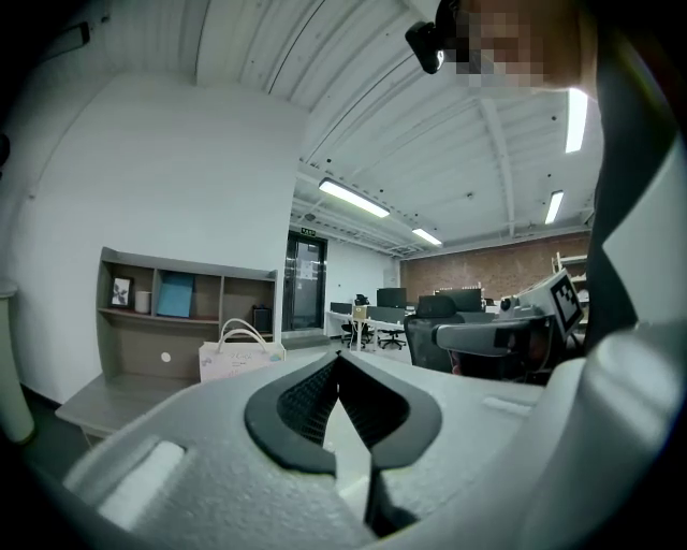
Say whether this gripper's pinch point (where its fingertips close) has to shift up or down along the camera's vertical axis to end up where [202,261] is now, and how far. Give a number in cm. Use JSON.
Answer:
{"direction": "up", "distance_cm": 10.8}

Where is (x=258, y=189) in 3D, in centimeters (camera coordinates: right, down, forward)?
(-51.4, -51.8, 88.8)

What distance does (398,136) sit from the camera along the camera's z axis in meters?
1.448

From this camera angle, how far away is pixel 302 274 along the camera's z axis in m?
3.860

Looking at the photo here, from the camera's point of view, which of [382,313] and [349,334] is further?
[349,334]

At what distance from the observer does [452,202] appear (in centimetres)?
254.9

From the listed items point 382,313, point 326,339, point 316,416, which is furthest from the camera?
point 326,339

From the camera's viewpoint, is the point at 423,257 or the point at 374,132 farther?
the point at 423,257

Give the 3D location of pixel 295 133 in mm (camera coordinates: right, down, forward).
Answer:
(-369, -1153, 1078)

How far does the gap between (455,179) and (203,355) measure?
10.606ft

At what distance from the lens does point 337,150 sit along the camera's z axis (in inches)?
68.32

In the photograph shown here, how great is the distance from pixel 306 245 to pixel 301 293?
3.986 ft

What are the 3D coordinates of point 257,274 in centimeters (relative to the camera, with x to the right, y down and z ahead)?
(-45.8, 1.3, 83.5)

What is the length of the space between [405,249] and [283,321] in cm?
431.2

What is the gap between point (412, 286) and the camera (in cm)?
529.3

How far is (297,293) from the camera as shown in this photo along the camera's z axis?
374.3 cm

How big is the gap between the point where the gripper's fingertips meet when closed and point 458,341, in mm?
117

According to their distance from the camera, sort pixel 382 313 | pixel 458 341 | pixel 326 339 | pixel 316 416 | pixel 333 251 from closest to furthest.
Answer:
1. pixel 316 416
2. pixel 458 341
3. pixel 382 313
4. pixel 326 339
5. pixel 333 251

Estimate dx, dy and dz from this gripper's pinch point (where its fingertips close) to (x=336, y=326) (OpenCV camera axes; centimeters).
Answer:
(-10.4, 135.4, 396.8)

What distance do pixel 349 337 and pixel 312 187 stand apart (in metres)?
3.479

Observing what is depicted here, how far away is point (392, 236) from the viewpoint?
4.214 metres

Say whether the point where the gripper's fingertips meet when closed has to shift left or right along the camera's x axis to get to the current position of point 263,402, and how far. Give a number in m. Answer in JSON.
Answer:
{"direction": "left", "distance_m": 0.039}

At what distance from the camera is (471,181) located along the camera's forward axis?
188.8 cm

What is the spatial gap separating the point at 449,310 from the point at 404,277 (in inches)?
185.25

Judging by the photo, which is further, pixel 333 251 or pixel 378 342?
pixel 333 251

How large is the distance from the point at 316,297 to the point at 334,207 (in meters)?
2.188

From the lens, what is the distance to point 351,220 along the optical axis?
10.965 feet
